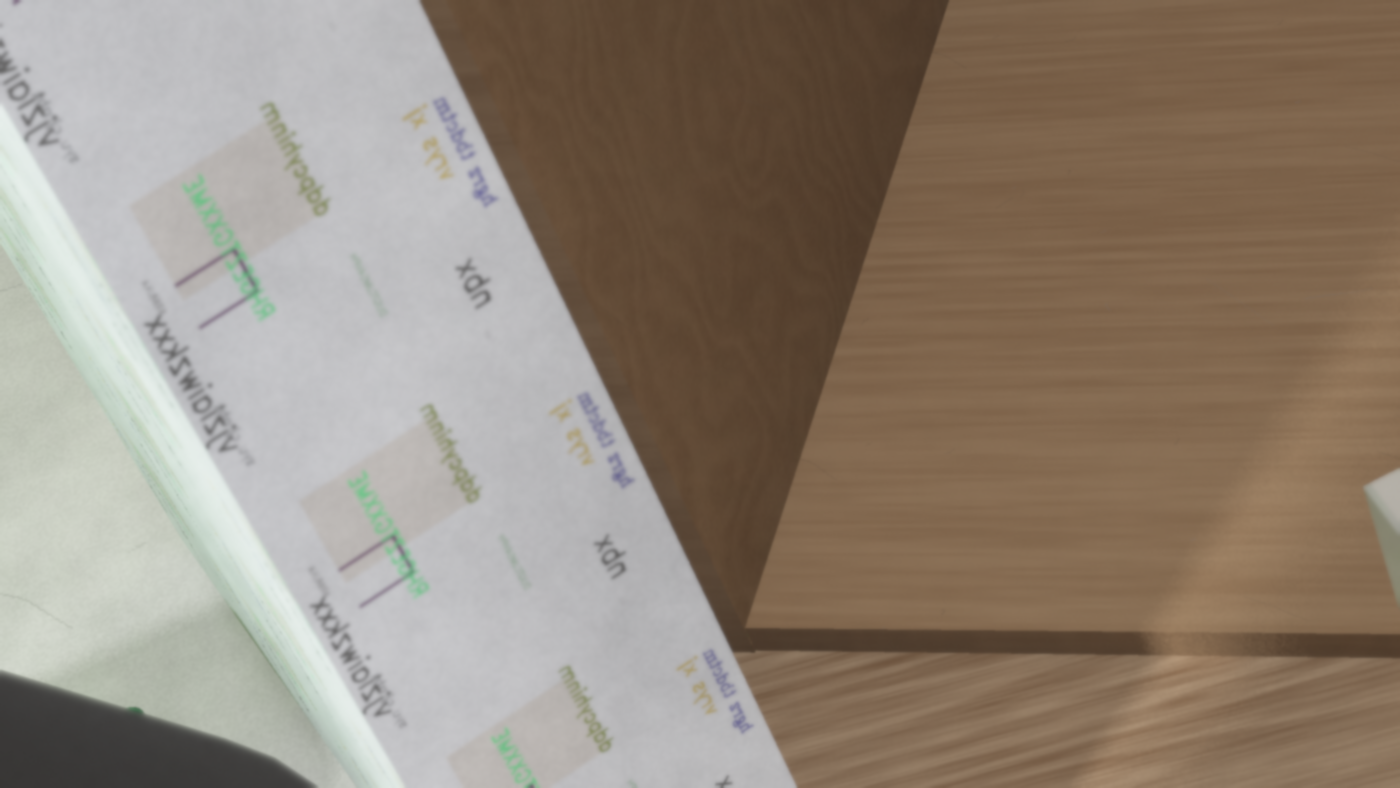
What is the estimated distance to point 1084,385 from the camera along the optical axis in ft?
2.48

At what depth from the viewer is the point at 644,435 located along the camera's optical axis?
704 mm

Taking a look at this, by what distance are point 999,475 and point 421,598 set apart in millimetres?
205

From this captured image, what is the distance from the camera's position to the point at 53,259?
604 millimetres

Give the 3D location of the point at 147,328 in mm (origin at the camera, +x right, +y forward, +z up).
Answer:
(-72, 518, 9)

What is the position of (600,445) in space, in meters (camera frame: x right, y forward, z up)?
(-0.014, 0.568, -0.007)

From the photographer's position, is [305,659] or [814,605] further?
[814,605]

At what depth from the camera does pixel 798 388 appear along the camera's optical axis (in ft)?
2.52

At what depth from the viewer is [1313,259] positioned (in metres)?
0.76

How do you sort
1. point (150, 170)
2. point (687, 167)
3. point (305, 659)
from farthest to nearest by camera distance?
point (687, 167), point (305, 659), point (150, 170)

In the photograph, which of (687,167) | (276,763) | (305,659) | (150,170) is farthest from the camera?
(687,167)

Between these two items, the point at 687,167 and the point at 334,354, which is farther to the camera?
the point at 687,167

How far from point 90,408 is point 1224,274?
0.25 metres

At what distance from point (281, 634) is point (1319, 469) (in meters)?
0.20

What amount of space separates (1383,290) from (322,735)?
0.22m

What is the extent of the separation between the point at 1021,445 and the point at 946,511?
0.02 meters

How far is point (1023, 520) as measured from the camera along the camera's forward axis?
73.7 centimetres

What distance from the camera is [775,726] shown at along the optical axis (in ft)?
2.40

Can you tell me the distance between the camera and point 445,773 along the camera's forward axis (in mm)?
587

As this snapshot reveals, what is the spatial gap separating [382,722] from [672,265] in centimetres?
16.0

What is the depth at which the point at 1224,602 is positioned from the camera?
0.71 m

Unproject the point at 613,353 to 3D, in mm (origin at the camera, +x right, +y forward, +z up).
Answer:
(-15, 689, 7)
